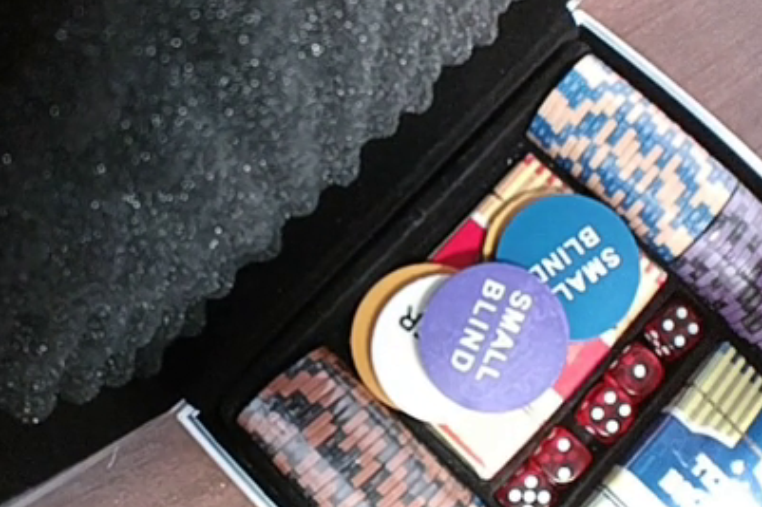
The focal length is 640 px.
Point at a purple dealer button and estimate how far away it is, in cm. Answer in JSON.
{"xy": [493, 335], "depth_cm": 18.7}
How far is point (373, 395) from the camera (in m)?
0.20
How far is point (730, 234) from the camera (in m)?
0.17
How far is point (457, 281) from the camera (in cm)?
19.2
